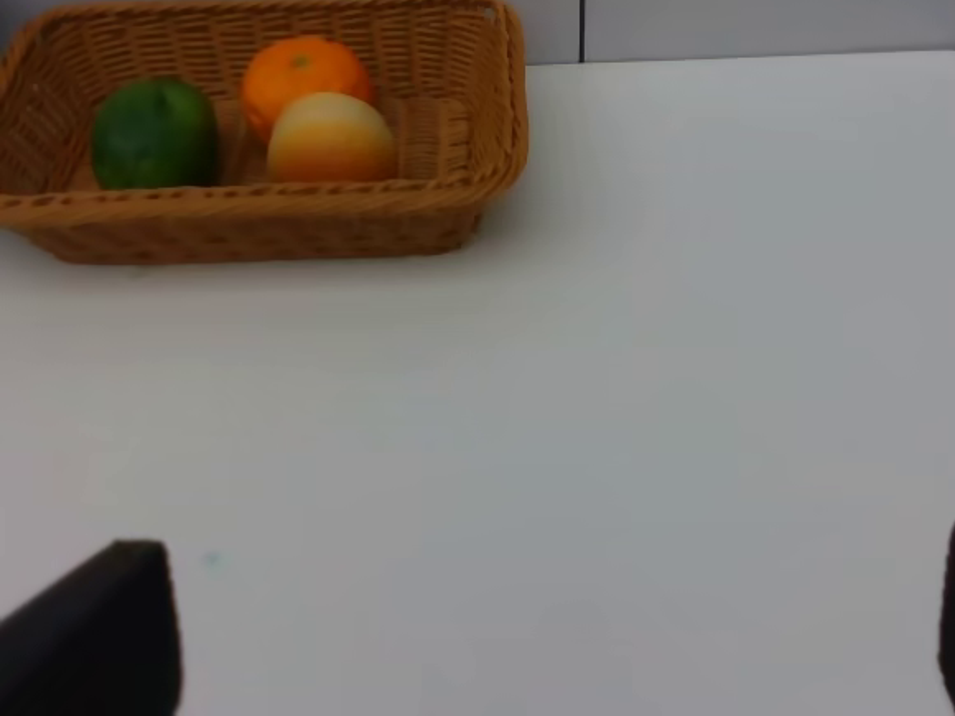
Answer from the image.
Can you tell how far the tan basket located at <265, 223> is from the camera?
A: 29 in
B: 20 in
B
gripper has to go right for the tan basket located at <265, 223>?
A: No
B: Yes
A
